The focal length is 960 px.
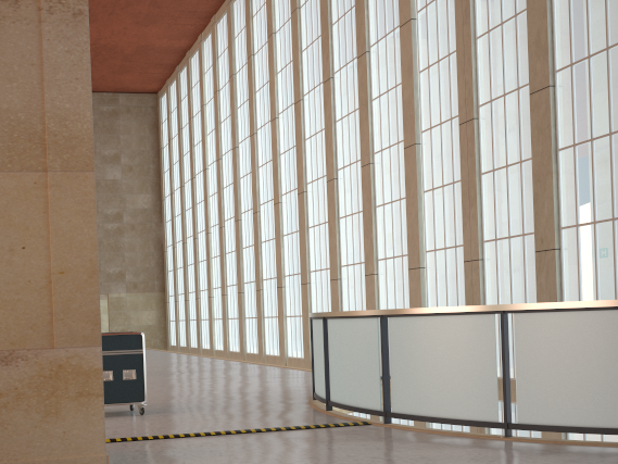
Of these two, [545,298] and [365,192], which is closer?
[545,298]

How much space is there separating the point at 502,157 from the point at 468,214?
1.90 meters

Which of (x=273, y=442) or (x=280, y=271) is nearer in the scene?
(x=273, y=442)

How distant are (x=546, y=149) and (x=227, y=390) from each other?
9.02 metres

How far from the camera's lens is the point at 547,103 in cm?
2158

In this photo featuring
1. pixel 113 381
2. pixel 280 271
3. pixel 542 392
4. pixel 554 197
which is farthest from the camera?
pixel 280 271

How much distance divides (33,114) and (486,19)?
15.7 m

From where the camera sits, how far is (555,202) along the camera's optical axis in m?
21.3

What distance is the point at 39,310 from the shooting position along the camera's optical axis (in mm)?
10978

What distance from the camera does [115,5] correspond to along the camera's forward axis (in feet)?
158

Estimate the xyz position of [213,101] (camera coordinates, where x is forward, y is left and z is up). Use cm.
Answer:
(5152, 508, 685)

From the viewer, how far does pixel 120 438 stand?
13.6 m

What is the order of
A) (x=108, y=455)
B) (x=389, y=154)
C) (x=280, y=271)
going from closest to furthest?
(x=108, y=455) < (x=389, y=154) < (x=280, y=271)

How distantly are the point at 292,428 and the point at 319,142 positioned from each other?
22.4 meters

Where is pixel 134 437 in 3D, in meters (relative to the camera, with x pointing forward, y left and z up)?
(13.68, 2.54, -2.99)

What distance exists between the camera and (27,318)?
10.9m

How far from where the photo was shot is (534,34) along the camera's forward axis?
22104mm

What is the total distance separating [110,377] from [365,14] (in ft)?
58.4

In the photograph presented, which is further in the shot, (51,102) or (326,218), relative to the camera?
(326,218)

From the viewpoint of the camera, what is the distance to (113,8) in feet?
159

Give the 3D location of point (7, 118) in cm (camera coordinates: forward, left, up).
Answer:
(1108, 350, 131)

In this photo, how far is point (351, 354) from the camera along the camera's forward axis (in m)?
15.7

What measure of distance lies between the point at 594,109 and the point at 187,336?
4155 centimetres
